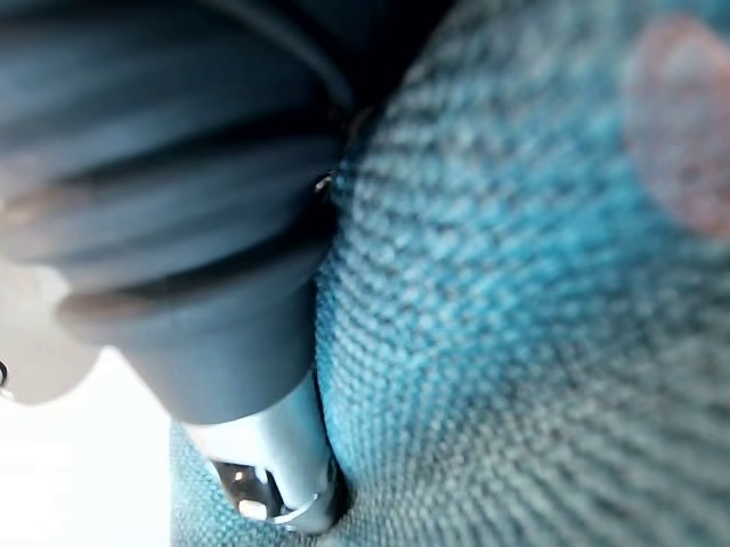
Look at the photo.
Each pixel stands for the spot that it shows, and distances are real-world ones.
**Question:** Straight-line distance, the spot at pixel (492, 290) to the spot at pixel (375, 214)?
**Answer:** 23 millimeters.

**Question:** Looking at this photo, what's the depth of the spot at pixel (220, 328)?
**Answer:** 60 millimeters.

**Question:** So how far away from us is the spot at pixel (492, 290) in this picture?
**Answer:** 48 millimeters.

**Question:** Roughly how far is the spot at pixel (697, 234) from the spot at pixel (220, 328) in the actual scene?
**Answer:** 64 millimeters.

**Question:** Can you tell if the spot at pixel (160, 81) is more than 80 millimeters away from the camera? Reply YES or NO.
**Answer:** NO.

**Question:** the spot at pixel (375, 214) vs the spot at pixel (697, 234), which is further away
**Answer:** The spot at pixel (375, 214).

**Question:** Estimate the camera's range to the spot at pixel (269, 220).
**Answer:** 58 millimeters.

